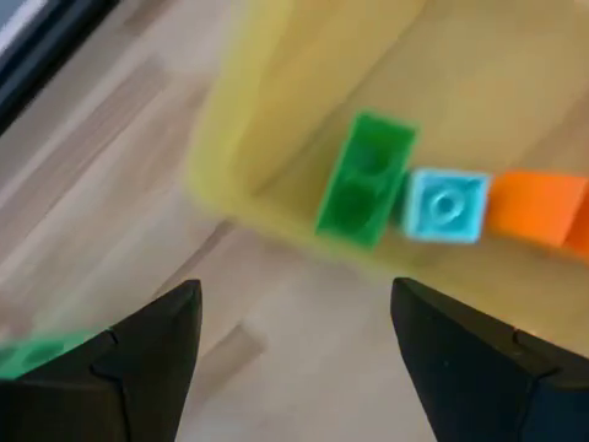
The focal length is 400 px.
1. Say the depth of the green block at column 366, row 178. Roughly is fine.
about 20 cm
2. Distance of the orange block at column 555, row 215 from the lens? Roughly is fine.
about 19 cm
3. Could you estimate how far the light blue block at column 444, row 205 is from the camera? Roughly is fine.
about 20 cm
